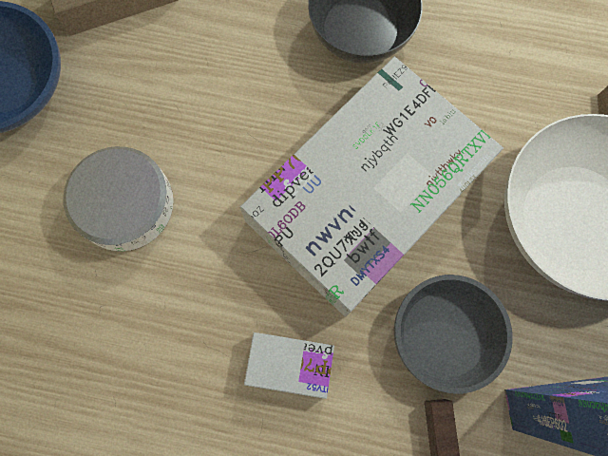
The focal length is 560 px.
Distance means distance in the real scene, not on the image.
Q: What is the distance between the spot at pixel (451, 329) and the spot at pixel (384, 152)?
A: 16 centimetres
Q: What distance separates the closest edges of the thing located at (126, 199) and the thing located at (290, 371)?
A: 12 centimetres
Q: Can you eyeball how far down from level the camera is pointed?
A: 76°
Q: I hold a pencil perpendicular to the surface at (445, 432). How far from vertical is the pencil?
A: 0°
